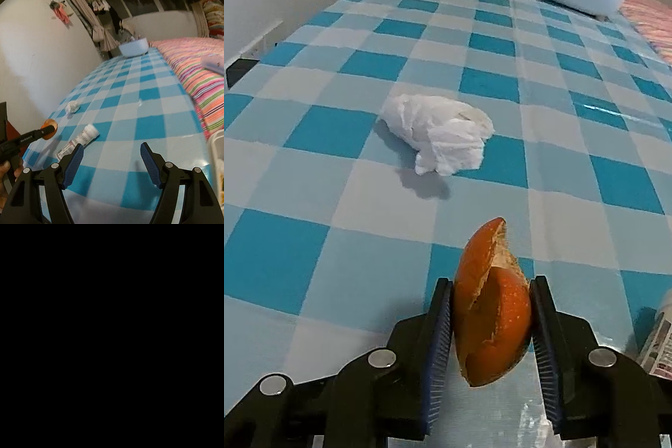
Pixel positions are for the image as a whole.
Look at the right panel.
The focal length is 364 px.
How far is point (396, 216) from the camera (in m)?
0.204
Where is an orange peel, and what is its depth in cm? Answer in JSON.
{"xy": [490, 311], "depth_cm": 10.0}
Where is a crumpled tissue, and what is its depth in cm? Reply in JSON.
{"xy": [439, 134], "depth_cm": 21.0}
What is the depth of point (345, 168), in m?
0.221
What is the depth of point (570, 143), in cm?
29.5
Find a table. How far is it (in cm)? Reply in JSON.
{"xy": [299, 252], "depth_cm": 17.2}
